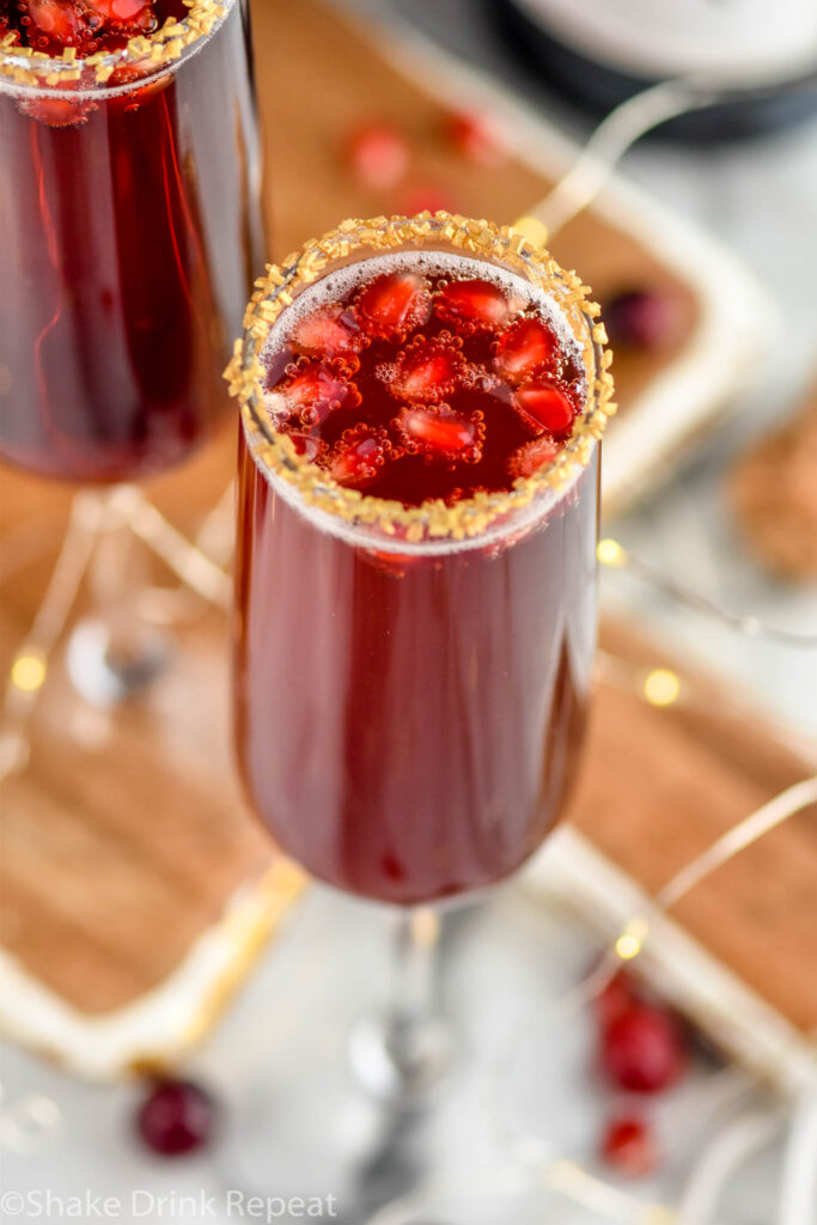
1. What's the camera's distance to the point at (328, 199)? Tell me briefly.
Measured from the camera, the point at (328, 199) is 58.1 cm away.
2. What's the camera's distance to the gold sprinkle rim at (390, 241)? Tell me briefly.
Measured from the camera, the gold sprinkle rim at (390, 241) is 35.6 cm away.
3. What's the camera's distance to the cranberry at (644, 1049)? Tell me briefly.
Measured from the camera, the cranberry at (644, 1049) is 48.3 cm away.
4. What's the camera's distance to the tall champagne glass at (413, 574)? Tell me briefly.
Measured from the camera, the tall champagne glass at (413, 574) is 33.8 cm away.
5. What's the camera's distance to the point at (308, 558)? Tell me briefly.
Measured from the camera, the point at (308, 558) is 34.5 cm away.
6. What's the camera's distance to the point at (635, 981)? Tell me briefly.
Measured from the camera, the point at (635, 981) is 49.4 cm away.
